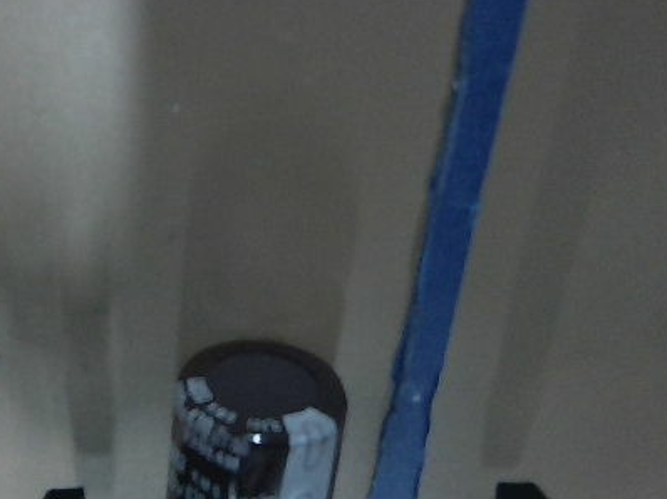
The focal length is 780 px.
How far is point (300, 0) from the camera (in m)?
0.12
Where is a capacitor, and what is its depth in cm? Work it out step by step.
Location: (260, 407)
Opposite edges: (168, 484), (330, 494)
Size in the image = √((330 - 168)² + (494 - 484)²) = 162 px
Physical size ≈ 2.9 cm
Distance = focal length · physical size / size in the image = 780 · 2.9 / 162 = 14.0 cm
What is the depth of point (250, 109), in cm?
13.1
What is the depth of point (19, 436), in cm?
16.0
